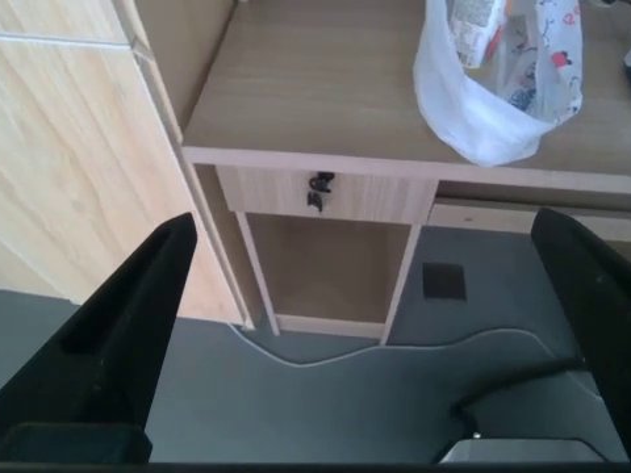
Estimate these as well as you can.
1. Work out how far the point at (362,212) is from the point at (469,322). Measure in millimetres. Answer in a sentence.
distance from the point at (362,212) to the point at (469,322) is roughly 686 mm
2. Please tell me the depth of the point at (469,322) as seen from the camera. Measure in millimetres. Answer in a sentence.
The point at (469,322) sits 1169 mm from the camera.
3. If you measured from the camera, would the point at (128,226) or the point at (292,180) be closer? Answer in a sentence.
Between the point at (128,226) and the point at (292,180), the lens is nearest to the point at (292,180).
